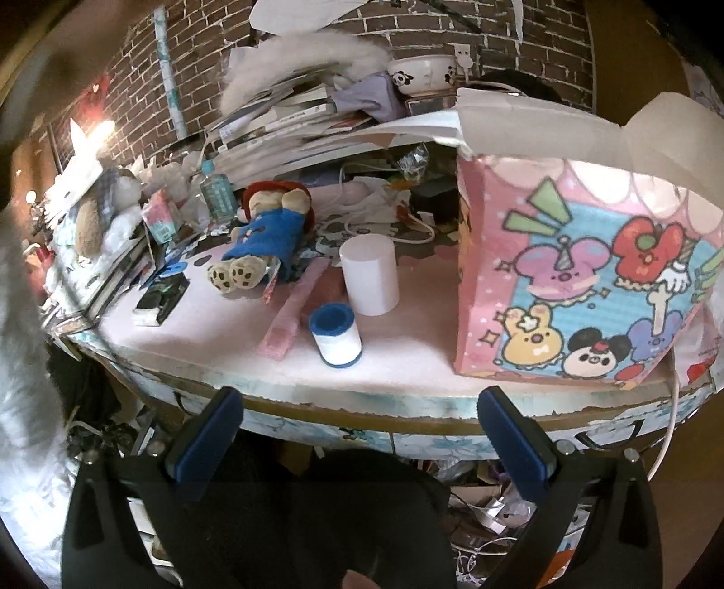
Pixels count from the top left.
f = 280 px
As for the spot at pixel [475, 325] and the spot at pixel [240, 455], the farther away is the spot at pixel [240, 455].
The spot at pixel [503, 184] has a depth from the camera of 75 mm.
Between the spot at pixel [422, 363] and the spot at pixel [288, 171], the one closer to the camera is the spot at pixel [422, 363].
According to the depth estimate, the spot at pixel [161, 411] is 626 mm from the camera.
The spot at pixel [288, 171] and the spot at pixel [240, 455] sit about 404 mm from each other.
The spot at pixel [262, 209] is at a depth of 263 mm.
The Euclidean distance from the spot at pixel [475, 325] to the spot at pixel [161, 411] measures 877 mm.
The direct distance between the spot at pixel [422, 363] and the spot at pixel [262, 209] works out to 219 mm.
